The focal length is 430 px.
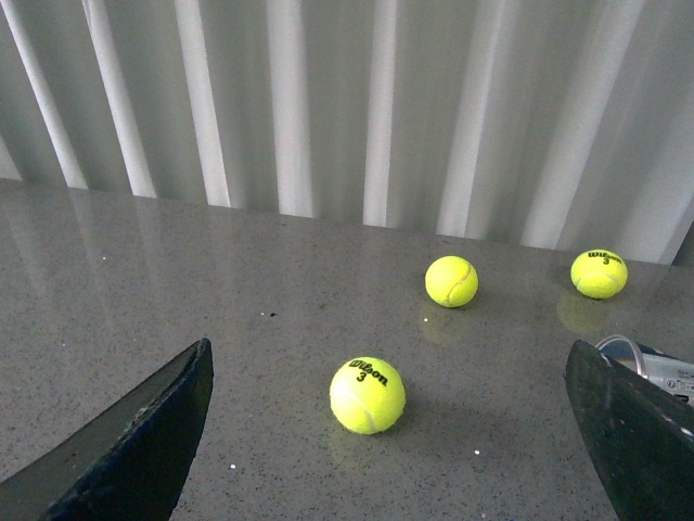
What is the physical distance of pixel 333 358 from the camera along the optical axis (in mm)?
470

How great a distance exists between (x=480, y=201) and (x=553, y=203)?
0.11 meters

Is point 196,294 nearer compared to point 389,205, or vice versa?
point 196,294

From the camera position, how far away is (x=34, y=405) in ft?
1.31

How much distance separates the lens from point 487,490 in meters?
0.35

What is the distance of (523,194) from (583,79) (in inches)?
6.90

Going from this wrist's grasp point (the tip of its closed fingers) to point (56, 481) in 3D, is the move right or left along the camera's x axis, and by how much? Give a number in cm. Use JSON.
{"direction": "left", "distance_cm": 4.9}

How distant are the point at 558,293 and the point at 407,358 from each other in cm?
27.5

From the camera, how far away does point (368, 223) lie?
29.61 inches

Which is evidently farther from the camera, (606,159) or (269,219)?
(269,219)

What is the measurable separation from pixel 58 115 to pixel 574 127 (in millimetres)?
853

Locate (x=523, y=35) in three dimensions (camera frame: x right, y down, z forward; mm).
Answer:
(234, -306, 567)

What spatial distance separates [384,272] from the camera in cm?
63.0

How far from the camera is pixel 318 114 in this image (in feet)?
2.20

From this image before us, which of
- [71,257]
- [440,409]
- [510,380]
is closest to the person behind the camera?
[440,409]

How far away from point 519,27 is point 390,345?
44.6 centimetres

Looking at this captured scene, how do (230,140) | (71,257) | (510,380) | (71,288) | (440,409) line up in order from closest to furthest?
1. (440,409)
2. (510,380)
3. (71,288)
4. (71,257)
5. (230,140)

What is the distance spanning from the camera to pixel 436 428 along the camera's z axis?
0.40 metres

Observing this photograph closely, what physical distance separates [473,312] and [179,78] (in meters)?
0.57

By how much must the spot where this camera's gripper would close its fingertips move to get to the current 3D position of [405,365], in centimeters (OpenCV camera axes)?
(5.4, 8.4, 36.5)

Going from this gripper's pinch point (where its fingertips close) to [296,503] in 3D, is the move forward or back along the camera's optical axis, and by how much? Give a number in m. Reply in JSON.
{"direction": "forward", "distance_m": 0.230}

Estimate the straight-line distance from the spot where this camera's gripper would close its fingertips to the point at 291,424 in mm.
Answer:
322

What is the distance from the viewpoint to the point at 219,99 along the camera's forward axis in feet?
2.23

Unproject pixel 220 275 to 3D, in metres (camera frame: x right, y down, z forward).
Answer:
(-0.175, 0.012, 0.603)

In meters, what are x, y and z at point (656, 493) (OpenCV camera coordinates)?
(0.053, 0.039, 0.074)

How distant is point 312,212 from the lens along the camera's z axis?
76.1cm

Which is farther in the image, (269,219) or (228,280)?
(269,219)
